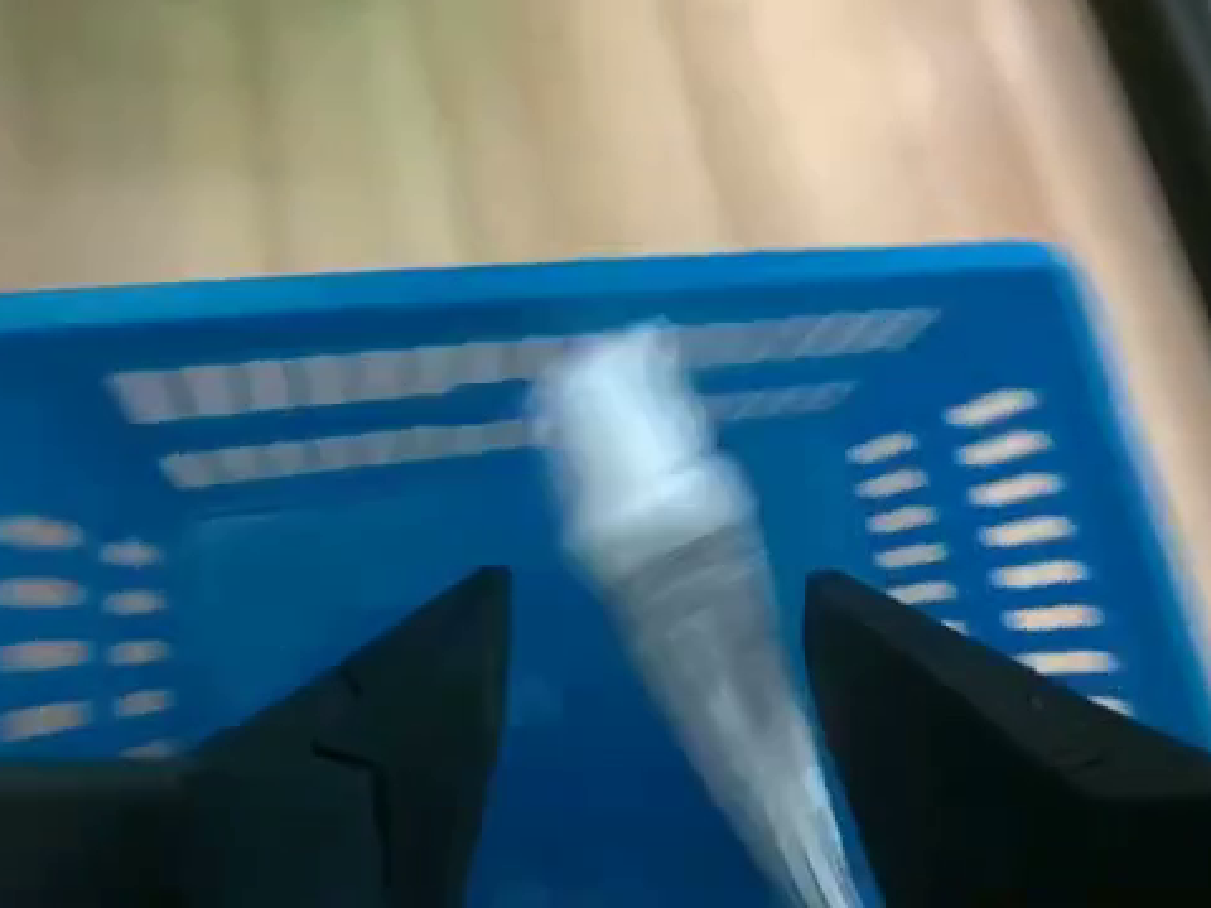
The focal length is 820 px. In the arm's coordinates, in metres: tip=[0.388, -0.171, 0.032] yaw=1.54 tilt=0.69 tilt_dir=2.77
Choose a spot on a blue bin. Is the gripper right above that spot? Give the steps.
Blue bin: pixel (213, 465)
Going straight down, the gripper lands at: (601, 620)
Gap right in the picture ≈ -0.064 m
Gap up in the picture ≈ 0.021 m
Picture right, in the arm's axes = (cos(yaw), sin(yaw)) = (cos(1.54), sin(1.54)) = (0.031, 1.000)
Picture up, in the arm's axes = (-sin(yaw), cos(yaw)) = (-1.000, 0.031)
Move = gap right · picture right + gap up · picture up = -0.064 · (0.031, 1.000) + 0.021 · (-1.000, 0.031) = (-0.023, -0.063) m
Goal = tip + move = (0.388, -0.171) + (-0.023, -0.063) = (0.365, -0.234) m
Length of the move = √((-0.023)² + (-0.063)²) = 0.067 m
Lined up (within 0.02 m)? 0.067 ≥ 0.02, so no
